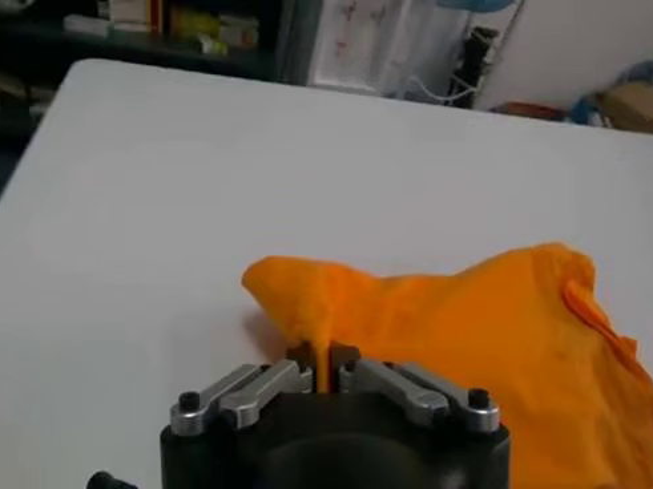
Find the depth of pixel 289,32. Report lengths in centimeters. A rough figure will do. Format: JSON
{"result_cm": 160}
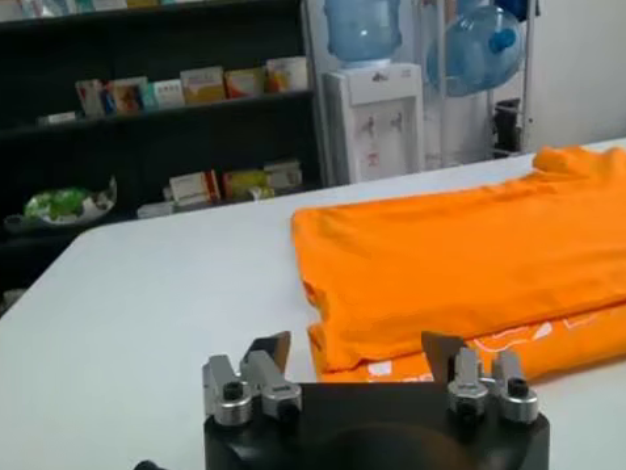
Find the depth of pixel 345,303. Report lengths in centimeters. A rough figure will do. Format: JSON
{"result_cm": 34}
